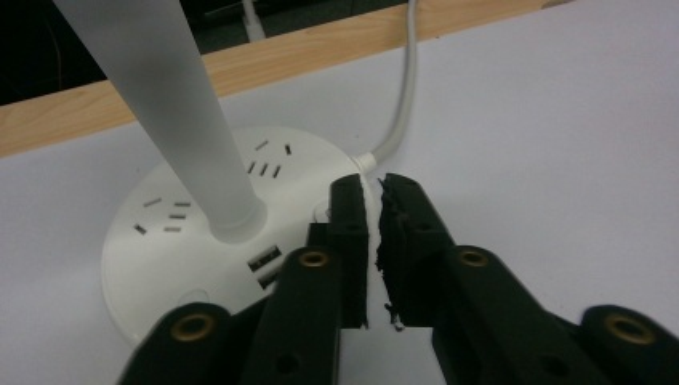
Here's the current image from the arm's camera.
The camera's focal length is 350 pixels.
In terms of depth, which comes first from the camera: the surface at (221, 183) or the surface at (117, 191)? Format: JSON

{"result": "surface at (221, 183)"}

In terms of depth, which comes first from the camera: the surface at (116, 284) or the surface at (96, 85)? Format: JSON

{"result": "surface at (116, 284)"}

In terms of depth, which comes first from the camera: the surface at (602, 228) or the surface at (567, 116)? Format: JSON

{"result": "surface at (602, 228)"}

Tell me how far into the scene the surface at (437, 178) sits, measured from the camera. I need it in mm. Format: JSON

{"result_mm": 189}

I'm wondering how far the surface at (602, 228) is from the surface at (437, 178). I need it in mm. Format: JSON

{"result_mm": 80}

